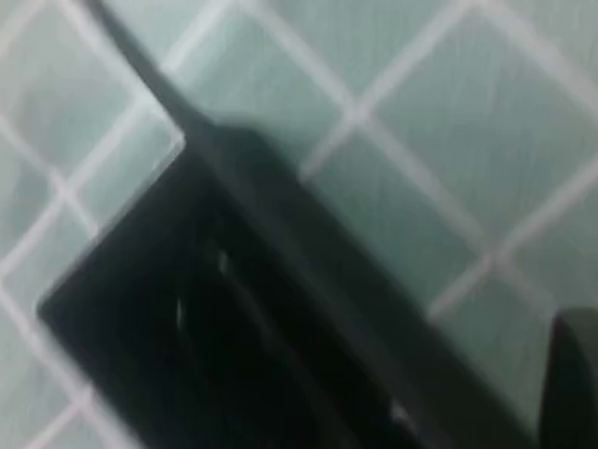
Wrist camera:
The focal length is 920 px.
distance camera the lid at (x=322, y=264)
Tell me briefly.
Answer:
Seen from the camera, the lid at (x=322, y=264) lies at a depth of 22.0 cm.
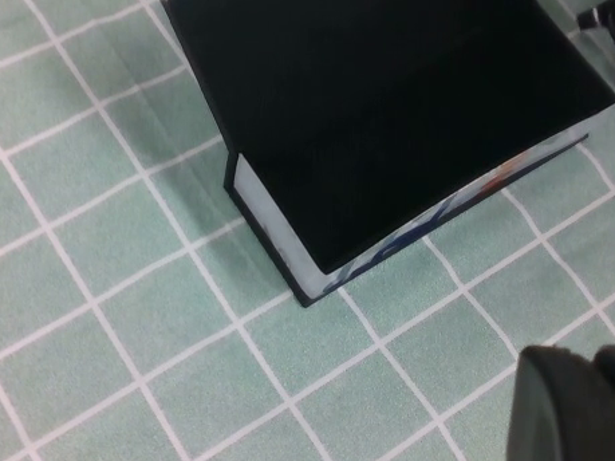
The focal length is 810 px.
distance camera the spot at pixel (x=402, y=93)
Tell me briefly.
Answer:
Seen from the camera, the spot at pixel (x=402, y=93) lies at a depth of 34.0 cm.
